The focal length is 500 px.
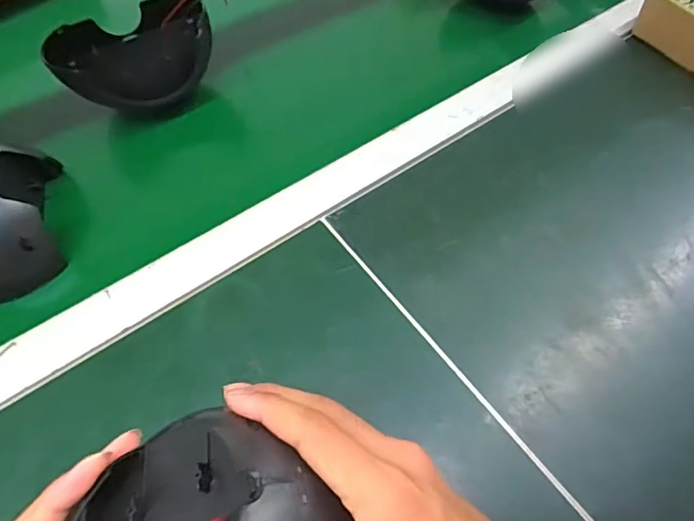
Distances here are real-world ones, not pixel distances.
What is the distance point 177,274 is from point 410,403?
7.81 inches

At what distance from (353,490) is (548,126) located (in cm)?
39.6

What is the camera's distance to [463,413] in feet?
1.07

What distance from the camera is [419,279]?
1.259 ft

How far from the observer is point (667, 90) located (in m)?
0.47

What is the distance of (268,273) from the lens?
389 millimetres

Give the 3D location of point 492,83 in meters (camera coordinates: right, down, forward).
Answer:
(0.148, -0.178, 0.488)

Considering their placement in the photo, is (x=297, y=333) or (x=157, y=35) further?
(x=157, y=35)

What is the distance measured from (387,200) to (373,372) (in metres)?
0.15

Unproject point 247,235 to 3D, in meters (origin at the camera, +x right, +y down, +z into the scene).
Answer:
(-0.075, -0.019, 0.405)

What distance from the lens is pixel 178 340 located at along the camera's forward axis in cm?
36.4

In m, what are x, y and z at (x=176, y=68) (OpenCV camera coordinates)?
(-0.142, -0.164, 0.452)

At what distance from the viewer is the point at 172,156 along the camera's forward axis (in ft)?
1.83

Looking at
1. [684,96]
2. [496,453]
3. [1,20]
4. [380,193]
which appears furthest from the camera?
[1,20]

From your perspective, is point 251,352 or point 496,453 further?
point 251,352

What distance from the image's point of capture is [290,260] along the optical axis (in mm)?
393

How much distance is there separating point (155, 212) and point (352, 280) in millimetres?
286

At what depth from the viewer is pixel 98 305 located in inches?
15.17

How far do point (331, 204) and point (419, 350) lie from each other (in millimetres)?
146

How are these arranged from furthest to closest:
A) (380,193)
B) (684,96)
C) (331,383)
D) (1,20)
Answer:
(1,20), (684,96), (380,193), (331,383)

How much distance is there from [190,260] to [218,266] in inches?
0.85

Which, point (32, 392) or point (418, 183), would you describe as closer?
point (32, 392)

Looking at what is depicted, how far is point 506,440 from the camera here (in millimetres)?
312
